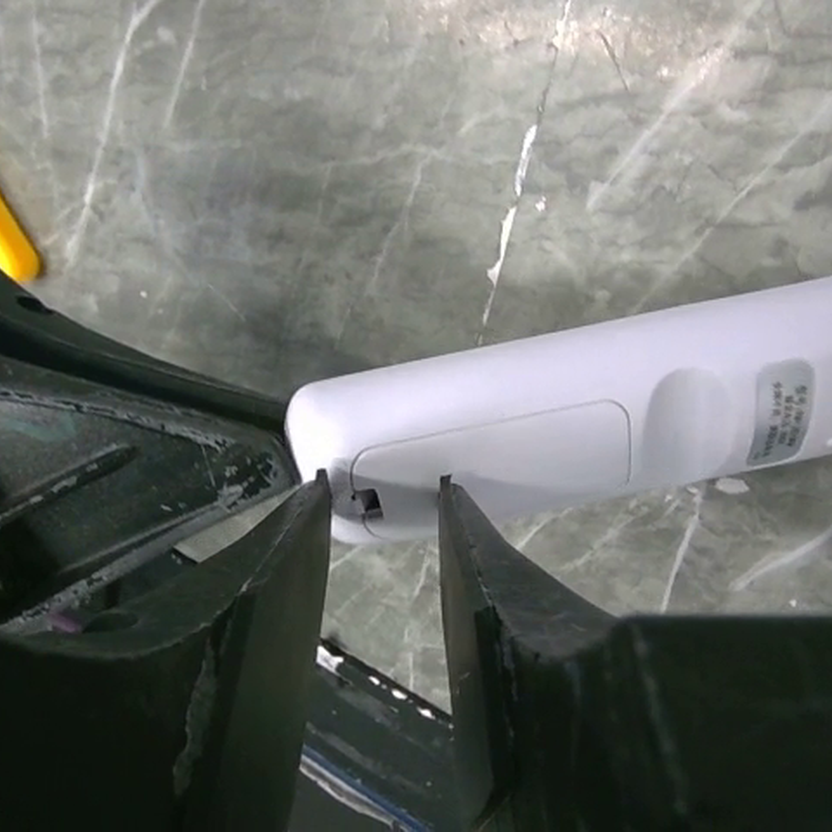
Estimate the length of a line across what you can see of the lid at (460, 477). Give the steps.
Physical size ≈ 5.7 cm
Opposite edges: (369, 496), (628, 443)
Size in pixels = √((628 − 369)² + (496 − 443)²) = 264 px
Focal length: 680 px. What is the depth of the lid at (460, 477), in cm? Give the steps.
Depth = focal length × physical size ÷ size in pixels = 680 × 5.7 ÷ 264 = 14.7 cm
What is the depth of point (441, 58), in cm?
19.8
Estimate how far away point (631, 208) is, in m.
0.185
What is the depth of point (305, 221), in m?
0.237
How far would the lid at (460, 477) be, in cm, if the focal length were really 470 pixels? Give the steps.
Depth = focal length × physical size ÷ size in pixels = 470 × 5.7 ÷ 264 = 10.1 cm
